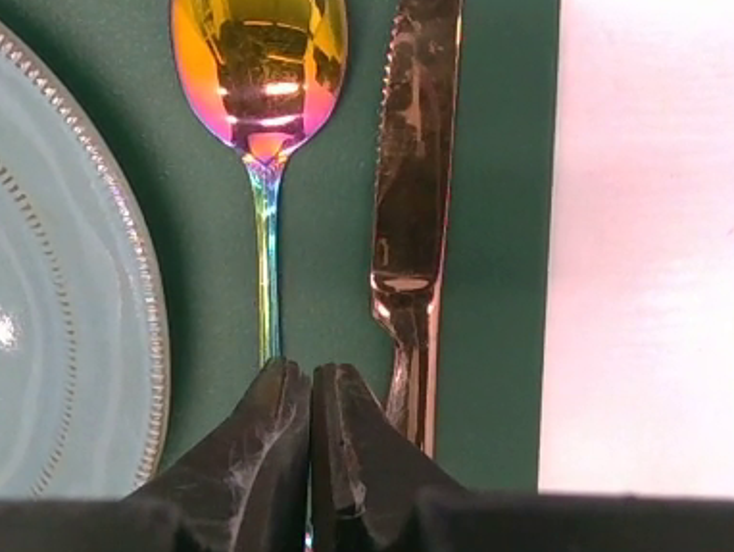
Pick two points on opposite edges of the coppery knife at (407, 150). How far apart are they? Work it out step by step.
Actual size ≈ 2.0 cm
Edge pixels: (377, 148), (452, 153)
Size in the image = √((452 − 377)² + (153 − 148)²) = 75 px
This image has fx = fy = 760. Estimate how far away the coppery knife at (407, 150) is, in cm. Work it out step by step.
Depth = focal length × actual size ÷ size in the image = 760 × 2.0 ÷ 75 = 20.3 cm
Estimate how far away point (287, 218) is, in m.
0.208
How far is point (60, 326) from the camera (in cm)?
20.6
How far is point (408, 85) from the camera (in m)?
0.195
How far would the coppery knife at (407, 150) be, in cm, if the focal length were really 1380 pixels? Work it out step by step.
Depth = focal length × actual size ÷ size in the image = 1380 × 2.0 ÷ 75 = 36.8 cm
